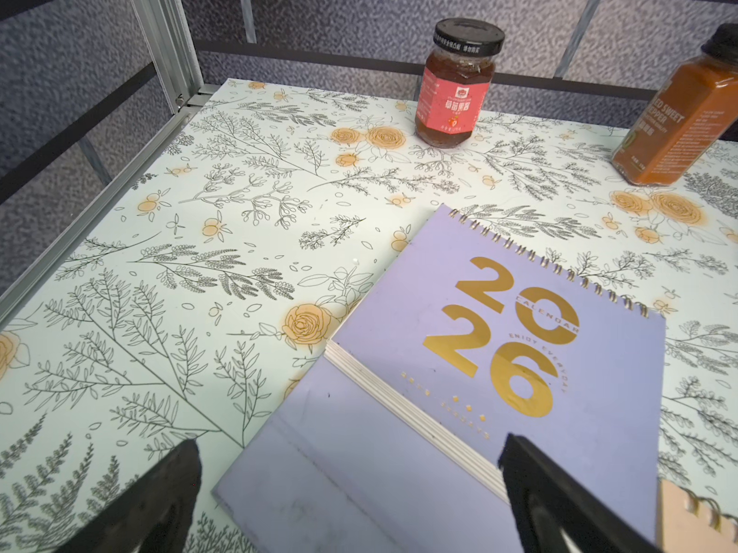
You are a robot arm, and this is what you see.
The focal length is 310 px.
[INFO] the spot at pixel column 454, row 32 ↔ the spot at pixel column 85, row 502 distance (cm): 35.7
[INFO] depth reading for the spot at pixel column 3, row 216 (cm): 21.0
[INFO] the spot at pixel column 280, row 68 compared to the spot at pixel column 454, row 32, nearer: spot at pixel column 454, row 32
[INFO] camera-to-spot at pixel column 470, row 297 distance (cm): 19.7
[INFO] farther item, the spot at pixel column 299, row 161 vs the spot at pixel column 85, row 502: spot at pixel column 299, row 161
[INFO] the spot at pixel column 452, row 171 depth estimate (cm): 29.3
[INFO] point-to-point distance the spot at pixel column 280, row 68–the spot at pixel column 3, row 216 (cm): 30.0
